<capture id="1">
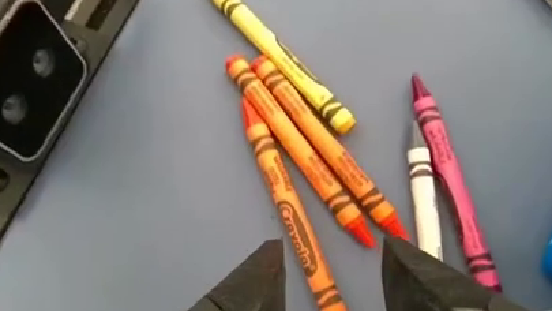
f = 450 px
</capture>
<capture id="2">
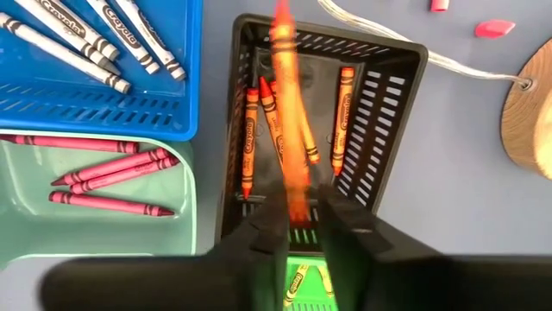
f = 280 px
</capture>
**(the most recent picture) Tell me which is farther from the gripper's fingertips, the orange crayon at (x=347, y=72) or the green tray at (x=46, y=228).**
The green tray.

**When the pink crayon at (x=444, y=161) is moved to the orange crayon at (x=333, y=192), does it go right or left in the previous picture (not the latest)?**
Left.

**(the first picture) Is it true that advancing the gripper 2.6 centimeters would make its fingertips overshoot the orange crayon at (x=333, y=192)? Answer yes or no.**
No.

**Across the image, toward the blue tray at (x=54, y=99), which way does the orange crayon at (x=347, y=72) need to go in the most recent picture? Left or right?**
Left.

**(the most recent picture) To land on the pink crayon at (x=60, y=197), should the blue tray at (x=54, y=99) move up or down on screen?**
Down.

